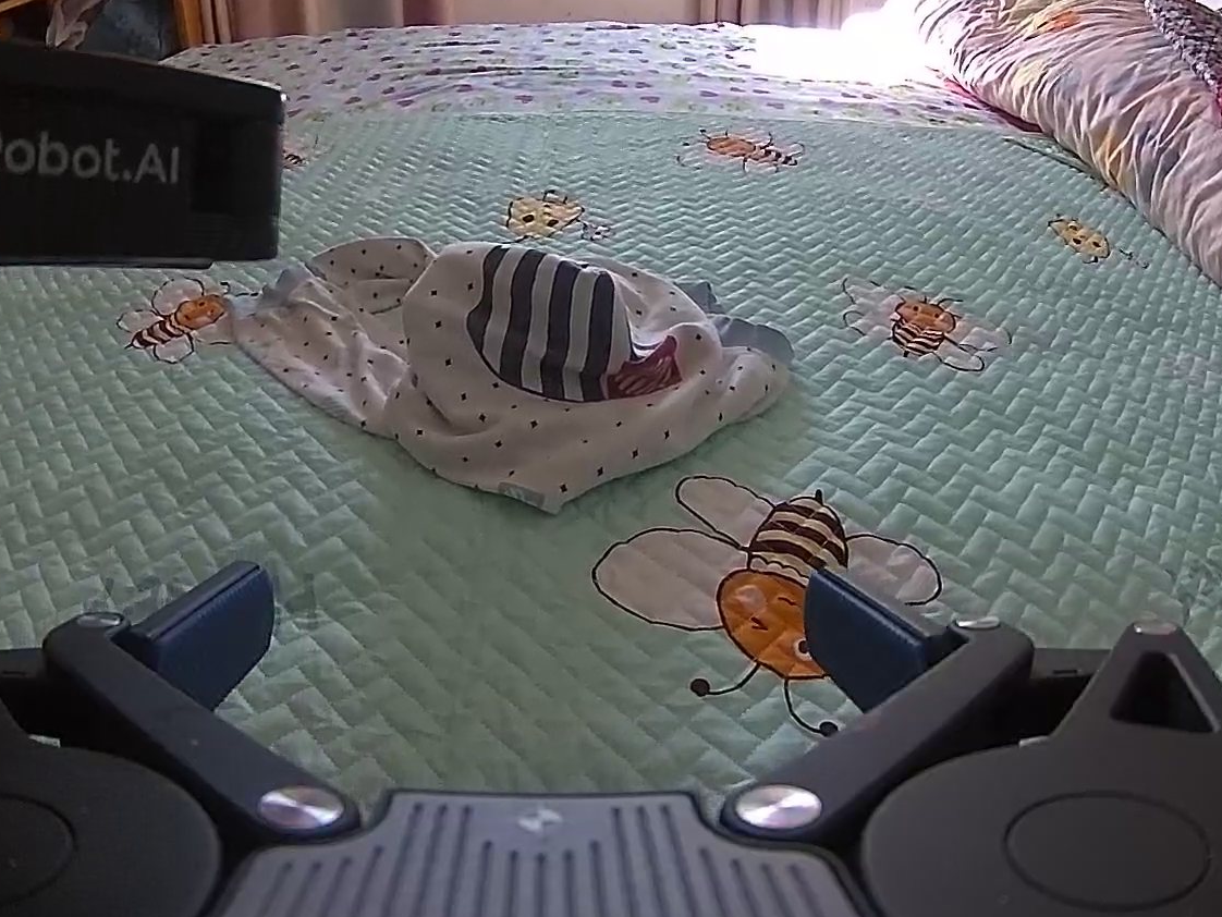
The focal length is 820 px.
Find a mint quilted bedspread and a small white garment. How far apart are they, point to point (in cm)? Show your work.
Mint quilted bedspread: pixel (1022, 392), depth ≈ 50.3 cm
Small white garment: pixel (538, 378), depth ≈ 46.9 cm
Difference across the image ≈ 33.9 cm
Depth difference = 50.3 − 46.9 = 3.4 cm
Straight-line distance = √(difference across the image² + depth difference²) = √(33.9² + 3.4²) = 34.1 cm
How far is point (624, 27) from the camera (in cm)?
162.1
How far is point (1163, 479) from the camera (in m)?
0.413
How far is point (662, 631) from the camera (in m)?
0.358
